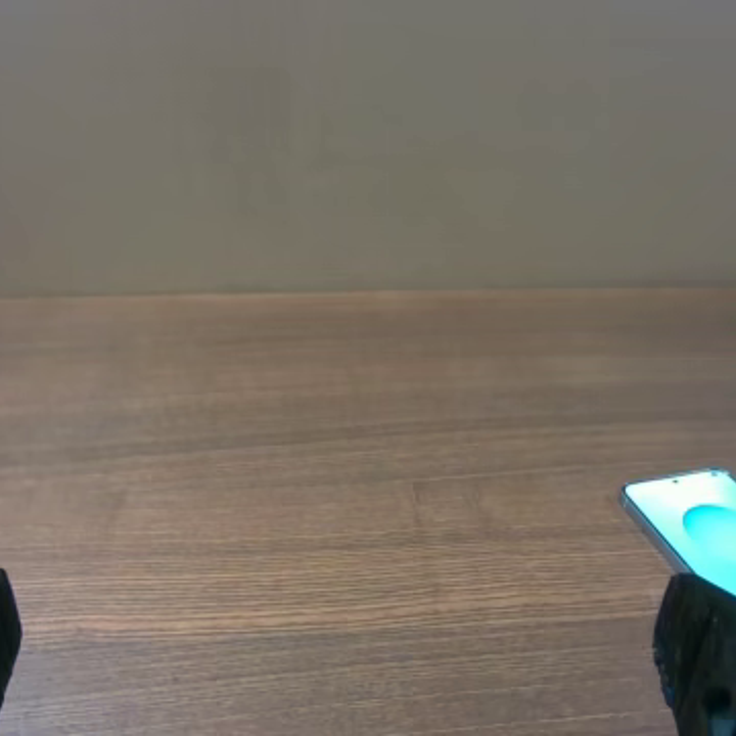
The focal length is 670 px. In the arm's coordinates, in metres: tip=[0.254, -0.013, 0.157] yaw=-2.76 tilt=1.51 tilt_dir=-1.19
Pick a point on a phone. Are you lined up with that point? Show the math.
Phone: pixel (708, 524)
Going straight down, the gripper lands: below the picture
Offset right in the picture ≈ 0.190 m
Offset up in the picture ≈ 0.195 m
Picture right, in the arm's axes = (cos(yaw), sin(yaw)) = (cos(-2.76), sin(-2.76)) = (-0.928, -0.372)
Picture up, in the arm's axes = (-sin(yaw), cos(yaw)) = (0.372, -0.928)
Move = offset right * picture right + offset up * picture up = 0.190 * (-0.928, -0.372) + 0.195 * (0.372, -0.928) = (-0.104, -0.252) m
New position = tip + move = (0.254, -0.013) + (-0.104, -0.252) = (0.150, -0.265) m
Length of the move = sqrt((-0.104)^2 + (-0.252)^2) = 0.273 m
Lined up (within 0.02 m)? 0.273 >= 0.02, so no
